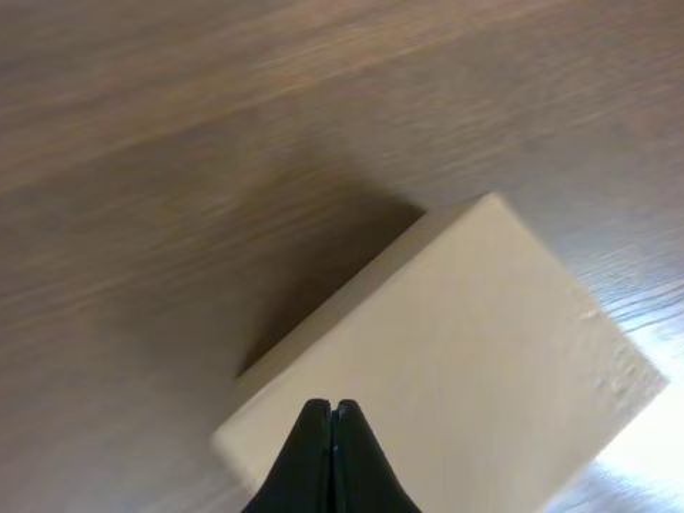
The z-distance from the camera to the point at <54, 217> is 0.317 m.
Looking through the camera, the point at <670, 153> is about 0.380 m away.
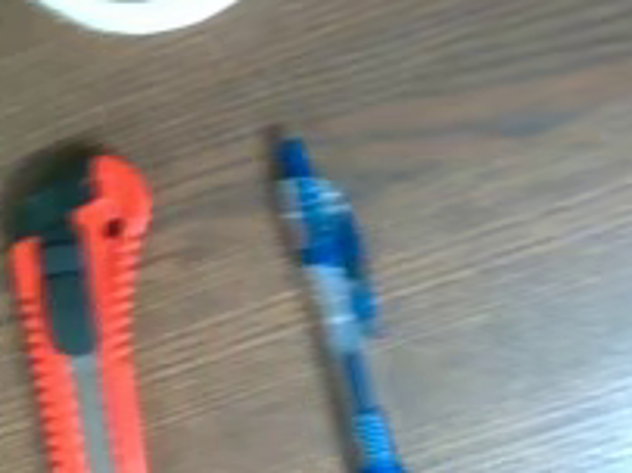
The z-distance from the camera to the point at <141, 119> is 0.270 m.
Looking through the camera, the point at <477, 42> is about 0.277 m away.
